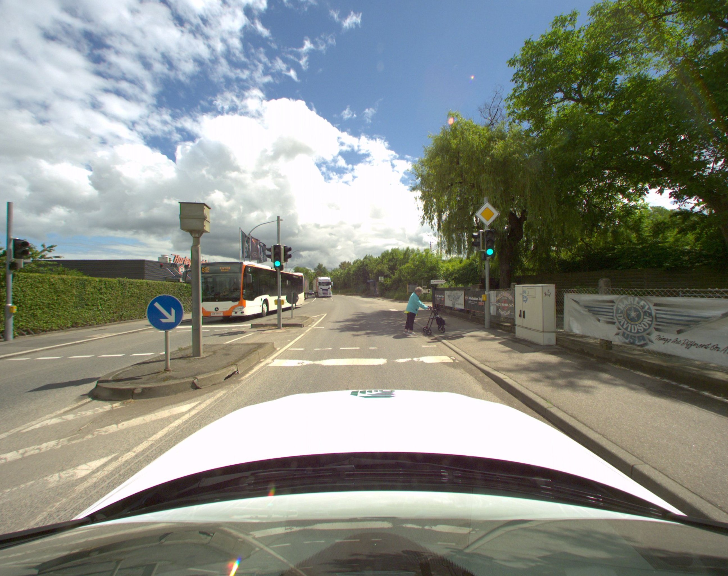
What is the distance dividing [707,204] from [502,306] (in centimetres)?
1038

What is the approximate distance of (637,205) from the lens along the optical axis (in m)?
16.4

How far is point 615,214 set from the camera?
16.9 metres

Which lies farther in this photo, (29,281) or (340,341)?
(29,281)

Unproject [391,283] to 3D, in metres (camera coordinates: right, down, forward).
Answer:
(3.58, -0.41, 43.16)

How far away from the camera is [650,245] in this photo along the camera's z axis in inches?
509

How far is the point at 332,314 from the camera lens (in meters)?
16.4

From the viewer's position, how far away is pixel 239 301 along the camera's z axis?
12958mm

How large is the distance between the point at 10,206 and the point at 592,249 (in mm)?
27324

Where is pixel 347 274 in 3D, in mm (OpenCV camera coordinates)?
(-6247, -3380, 77982)

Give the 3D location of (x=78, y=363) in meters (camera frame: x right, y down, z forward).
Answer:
(-6.32, 1.66, 5.93)

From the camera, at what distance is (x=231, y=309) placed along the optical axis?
13.0m

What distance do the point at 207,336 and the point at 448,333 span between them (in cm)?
780

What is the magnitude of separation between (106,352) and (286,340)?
4446 mm

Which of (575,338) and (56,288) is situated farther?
(56,288)

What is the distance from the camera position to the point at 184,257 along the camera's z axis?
30096 mm

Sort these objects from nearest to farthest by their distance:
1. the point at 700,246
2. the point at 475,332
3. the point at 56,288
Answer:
the point at 475,332 < the point at 56,288 < the point at 700,246

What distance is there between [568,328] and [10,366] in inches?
474

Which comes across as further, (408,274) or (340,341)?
(408,274)

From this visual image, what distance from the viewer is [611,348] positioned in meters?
4.94

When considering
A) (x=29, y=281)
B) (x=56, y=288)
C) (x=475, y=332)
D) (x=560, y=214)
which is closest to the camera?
(x=475, y=332)

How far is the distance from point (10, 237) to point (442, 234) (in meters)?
18.2

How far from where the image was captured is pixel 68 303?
407 inches
